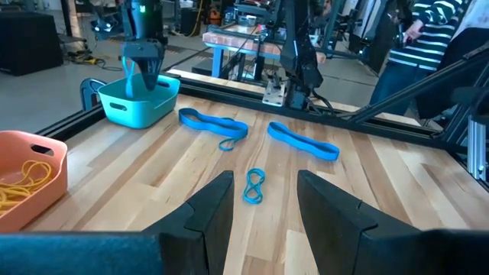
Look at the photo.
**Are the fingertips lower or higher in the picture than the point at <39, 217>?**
Higher.

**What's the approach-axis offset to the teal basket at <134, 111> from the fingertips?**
About 31.9 centimeters.

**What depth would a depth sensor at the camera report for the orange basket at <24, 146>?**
About 29.9 centimeters.

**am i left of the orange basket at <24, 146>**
Nope.

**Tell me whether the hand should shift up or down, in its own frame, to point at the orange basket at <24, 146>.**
Down.

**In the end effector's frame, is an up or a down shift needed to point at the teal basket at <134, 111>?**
Down.

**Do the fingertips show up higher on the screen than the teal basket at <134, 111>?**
Nope.

